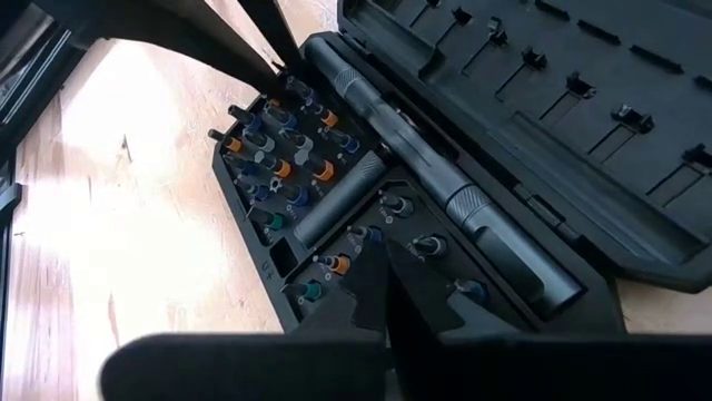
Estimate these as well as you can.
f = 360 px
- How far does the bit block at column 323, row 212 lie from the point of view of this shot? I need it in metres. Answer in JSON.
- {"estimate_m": 0.14}
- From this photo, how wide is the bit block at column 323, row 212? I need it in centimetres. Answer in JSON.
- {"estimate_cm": 1}
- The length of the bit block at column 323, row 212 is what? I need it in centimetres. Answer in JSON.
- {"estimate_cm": 5}
